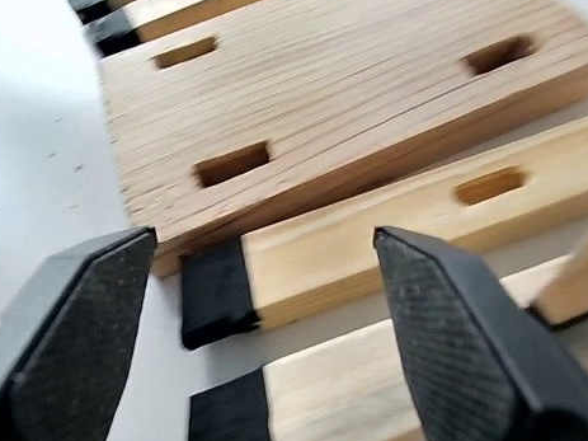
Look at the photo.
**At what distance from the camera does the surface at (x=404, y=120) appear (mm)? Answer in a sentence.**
The surface at (x=404, y=120) lies at roughly 168 mm from the camera.

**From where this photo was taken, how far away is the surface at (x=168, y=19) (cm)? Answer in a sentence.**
Looking through the camera, the surface at (x=168, y=19) is about 23.3 cm away.

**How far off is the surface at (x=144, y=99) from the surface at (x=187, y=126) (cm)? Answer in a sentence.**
A straight line from the surface at (x=187, y=126) to the surface at (x=144, y=99) would be 3.3 cm long.

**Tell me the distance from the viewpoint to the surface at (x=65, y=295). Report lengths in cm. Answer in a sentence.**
The depth of the surface at (x=65, y=295) is 6.2 cm.

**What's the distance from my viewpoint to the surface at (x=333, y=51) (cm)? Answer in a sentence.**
The range from the camera to the surface at (x=333, y=51) is 19.5 cm.

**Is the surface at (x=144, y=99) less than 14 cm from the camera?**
no

